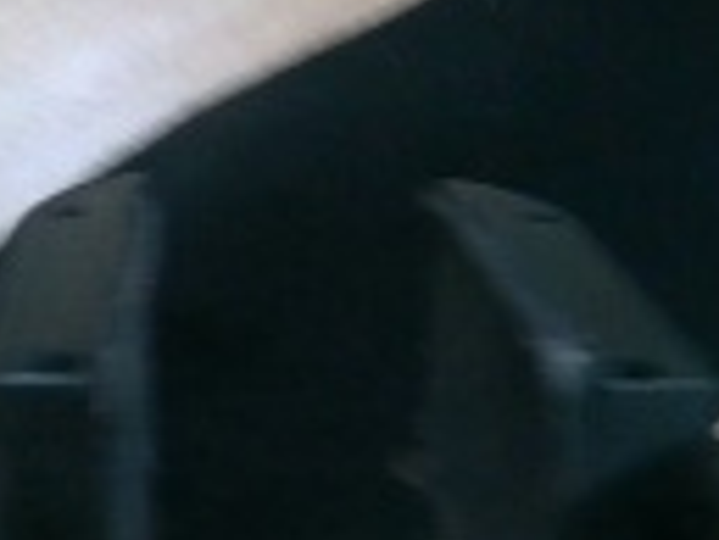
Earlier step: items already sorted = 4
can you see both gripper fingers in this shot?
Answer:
yes, both visible
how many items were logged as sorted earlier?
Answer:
4 items
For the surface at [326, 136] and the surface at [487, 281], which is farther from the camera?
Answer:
It would be the surface at [326, 136].
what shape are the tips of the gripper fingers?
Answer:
tapered with rounded ends
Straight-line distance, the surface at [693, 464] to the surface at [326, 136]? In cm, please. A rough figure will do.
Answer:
approx 12 centimetres
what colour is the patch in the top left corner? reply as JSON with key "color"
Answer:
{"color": "white"}
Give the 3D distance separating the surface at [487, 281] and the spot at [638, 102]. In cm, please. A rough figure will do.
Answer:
13 centimetres or so.
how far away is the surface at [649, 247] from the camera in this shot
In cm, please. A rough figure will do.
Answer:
I'd estimate 20 centimetres.
